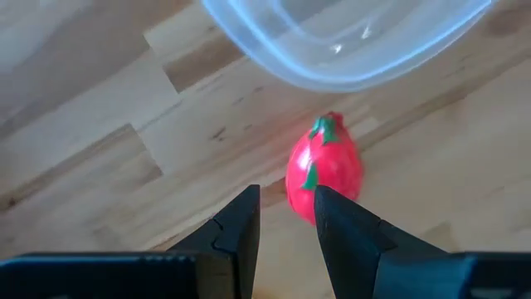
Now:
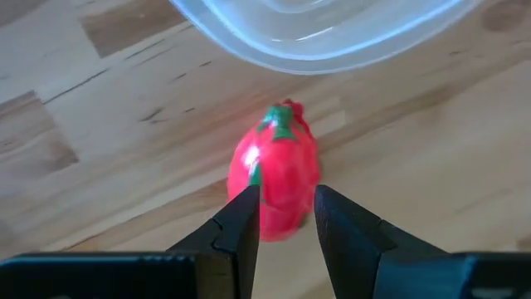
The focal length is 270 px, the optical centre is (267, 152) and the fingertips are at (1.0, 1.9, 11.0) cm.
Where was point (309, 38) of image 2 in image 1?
[343, 62]
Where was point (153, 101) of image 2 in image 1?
[219, 122]
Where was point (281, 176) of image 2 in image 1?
[333, 172]
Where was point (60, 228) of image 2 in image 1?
[148, 231]
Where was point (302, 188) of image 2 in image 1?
[349, 181]
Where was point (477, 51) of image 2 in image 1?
[484, 55]
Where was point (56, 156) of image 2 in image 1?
[145, 173]
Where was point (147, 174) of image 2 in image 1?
[216, 181]
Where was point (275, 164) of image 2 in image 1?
[327, 163]
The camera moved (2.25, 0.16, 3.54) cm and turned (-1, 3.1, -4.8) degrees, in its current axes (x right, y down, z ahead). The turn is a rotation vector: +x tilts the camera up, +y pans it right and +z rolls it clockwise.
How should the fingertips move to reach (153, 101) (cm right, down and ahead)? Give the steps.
In image 1: (219, 122)
Lens distortion: small
With the camera's turn undone = (219, 122) rotated by (1, -3.1, 4.8) degrees = (207, 112)
Shift in x = 207 - 153 = 54 px
Pixels from centre = 207 - 267 = -60 px
Depth = (focal length × move right - pixels from centre × move ahead) / shift = (270 × 2.25 - (-60) × 3.54) / 54 = (607.5 - (-212.4)) / 54 = 819.9 / 54 = 15.2 cm
Right of the camera = (x - centre x) × depth / focal length = (153 - 267) × 15.2 / 270 = -6.4 cm
Down from the camera = (y - centre y) × depth / focal length = (101 - 152) × 15.2 / 270 = -2.9 cm
From the fingertips = (right, down, depth) - fingertips = (-6.4, -2.9, 15.2) - (1.0, 1.9, 11.0) = (-7.4, -4.8, 4.2) cm
Between the fingers? no
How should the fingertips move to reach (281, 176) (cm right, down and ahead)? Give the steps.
In image 1: (333, 172)
Lens distortion: small
With the camera's turn undone = (333, 172) rotated by (1, -3.1, 4.8) degrees = (316, 172)
Shift in x = 316 - 281 = 35 px
Pixels from centre = 316 - 267 = 49 px
Depth = (focal length × move right - pixels from centre × move ahead) / shift = (270 × 2.25 - 49 × 3.54) / 35 = (607.5 - 173.46) / 35 = 434.04 / 35 = 12.4 cm
Right of the camera = (x - centre x) × depth / focal length = (281 - 267) × 12.4 / 270 = 0.6 cm
Down from the camera = (y - centre y) × depth / focal length = (176 - 152) × 12.4 / 270 = 1.1 cm
From the fingertips = (right, down, depth) - fingertips = (0.6, 1.1, 12.4) - (1.0, 1.9, 11.0) = (-0.4, -0.8, 1.4) cm
Between the fingers? no
